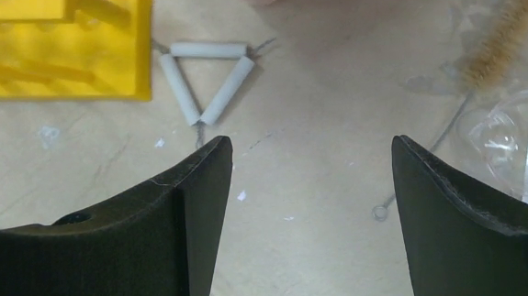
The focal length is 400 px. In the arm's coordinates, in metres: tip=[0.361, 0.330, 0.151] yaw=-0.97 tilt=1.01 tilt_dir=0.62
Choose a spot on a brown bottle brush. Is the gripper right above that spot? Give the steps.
Brown bottle brush: pixel (502, 37)
Spot straight below the gripper: (320, 145)
Gap right in the image ≈ 0.130 m
Gap up in the image ≈ 0.077 m
Image right, in the arm's axes = (cos(yaw), sin(yaw)) = (cos(-0.97), sin(-0.97)) = (0.565, -0.825)
Image up, in the arm's axes = (-sin(yaw), cos(yaw)) = (0.825, 0.565)
Move = gap right × image right + gap up × image up = 0.130 × (0.565, -0.825) + 0.077 × (0.825, 0.565) = (0.137, -0.064) m
Target = tip + move = (0.361, 0.330) + (0.137, -0.064) = (0.498, 0.266) m
Distance to move = √(0.137² + (-0.064)²) = 0.151 m
Lined up (within 0.02 m)? 0.151 ≥ 0.02, so no
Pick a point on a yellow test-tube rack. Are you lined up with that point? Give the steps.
Yellow test-tube rack: pixel (29, 51)
Spot straight below the gripper: (320, 145)
Gap right in the image ≈ -0.207 m
Gap up in the image ≈ 0.066 m
Image right, in the arm's axes = (cos(yaw), sin(yaw)) = (cos(-0.97), sin(-0.97)) = (0.565, -0.825)
Image up, in the arm's axes = (-sin(yaw), cos(yaw)) = (0.825, 0.565)
Move = gap right × image right + gap up × image up = -0.207 × (0.565, -0.825) + 0.066 × (0.825, 0.565) = (-0.063, 0.208) m
Target = tip + move = (0.361, 0.330) + (-0.063, 0.208) = (0.298, 0.538) m
Distance to move = √((-0.063)² + 0.208²) = 0.217 m
Lined up (within 0.02 m)? 0.217 ≥ 0.02, so no
